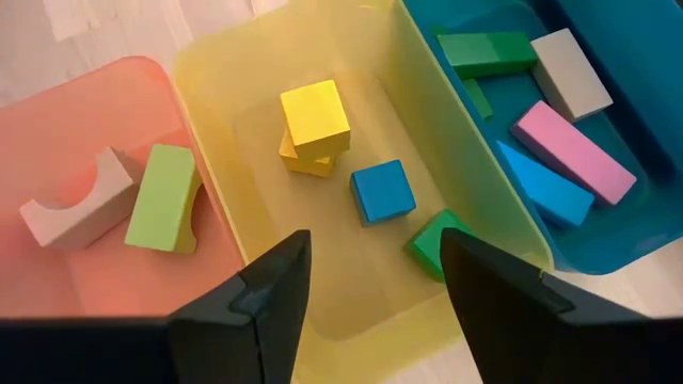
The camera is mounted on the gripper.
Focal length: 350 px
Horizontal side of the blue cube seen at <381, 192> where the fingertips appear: left
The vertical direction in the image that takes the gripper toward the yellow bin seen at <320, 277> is down.
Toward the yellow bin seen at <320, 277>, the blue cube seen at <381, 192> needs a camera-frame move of 4 cm left, 5 cm down and 2 cm forward.
